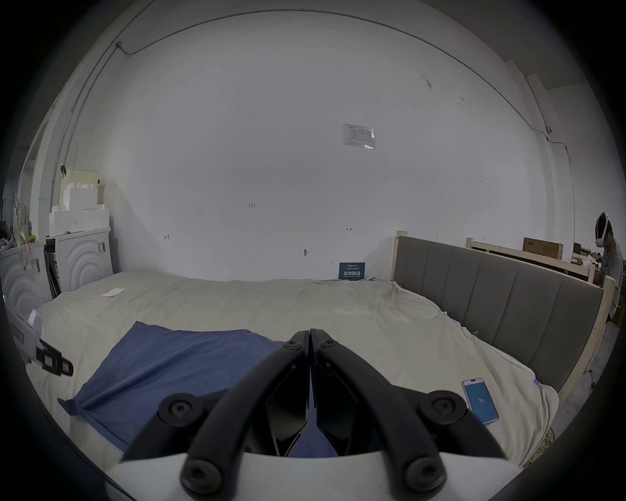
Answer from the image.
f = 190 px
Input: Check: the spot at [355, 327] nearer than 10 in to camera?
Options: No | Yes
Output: No
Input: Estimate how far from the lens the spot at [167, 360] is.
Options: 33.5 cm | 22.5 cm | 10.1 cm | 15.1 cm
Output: 33.5 cm
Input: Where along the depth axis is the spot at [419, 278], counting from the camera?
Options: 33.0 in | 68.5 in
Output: 33.0 in
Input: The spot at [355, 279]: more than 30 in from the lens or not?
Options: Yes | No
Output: Yes
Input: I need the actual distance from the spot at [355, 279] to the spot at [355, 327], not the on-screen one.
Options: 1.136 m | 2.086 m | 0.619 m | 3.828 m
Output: 0.619 m
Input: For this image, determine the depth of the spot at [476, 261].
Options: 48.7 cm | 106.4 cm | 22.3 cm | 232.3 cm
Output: 48.7 cm
